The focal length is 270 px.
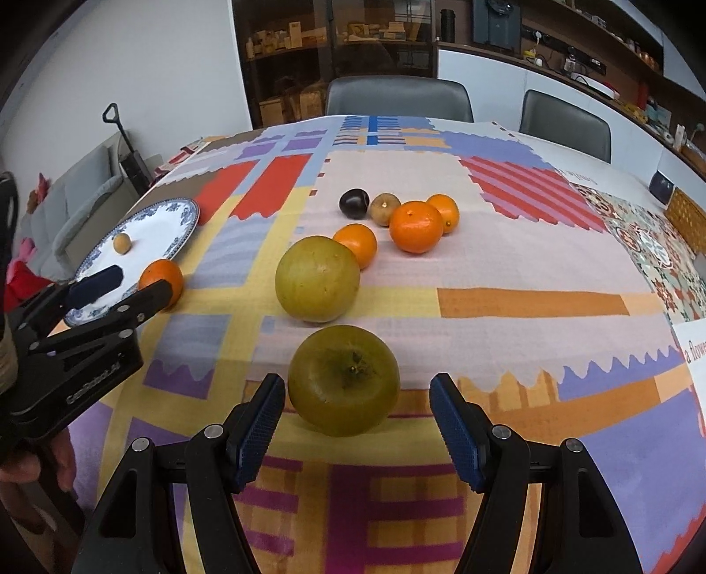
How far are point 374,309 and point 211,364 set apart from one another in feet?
0.360

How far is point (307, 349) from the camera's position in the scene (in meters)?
0.107

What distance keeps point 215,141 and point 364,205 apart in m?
0.571

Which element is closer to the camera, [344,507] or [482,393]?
[344,507]

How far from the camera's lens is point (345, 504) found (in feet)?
0.331

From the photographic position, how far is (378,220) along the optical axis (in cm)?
21.7

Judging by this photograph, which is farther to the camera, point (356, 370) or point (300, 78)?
point (300, 78)

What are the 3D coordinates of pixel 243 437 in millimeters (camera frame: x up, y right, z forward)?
(-40, -35, 70)

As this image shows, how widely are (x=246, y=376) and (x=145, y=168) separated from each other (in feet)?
6.652

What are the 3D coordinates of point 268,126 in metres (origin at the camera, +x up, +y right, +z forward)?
(0.875, -0.440, 1.079)

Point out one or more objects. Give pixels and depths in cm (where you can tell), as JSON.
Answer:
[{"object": "brown fruit", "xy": [385, 210], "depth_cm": 20.9}, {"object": "large green fruit", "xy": [343, 380], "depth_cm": 9.8}, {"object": "small orange", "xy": [356, 244]}]

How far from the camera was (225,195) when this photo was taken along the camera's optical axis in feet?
0.964

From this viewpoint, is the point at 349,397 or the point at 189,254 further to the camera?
the point at 189,254

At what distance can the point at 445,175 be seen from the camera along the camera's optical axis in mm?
292

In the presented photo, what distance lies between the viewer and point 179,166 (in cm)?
43.8

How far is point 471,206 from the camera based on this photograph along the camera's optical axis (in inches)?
9.66

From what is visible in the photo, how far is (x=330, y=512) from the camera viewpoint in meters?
0.098

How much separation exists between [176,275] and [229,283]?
0.044m
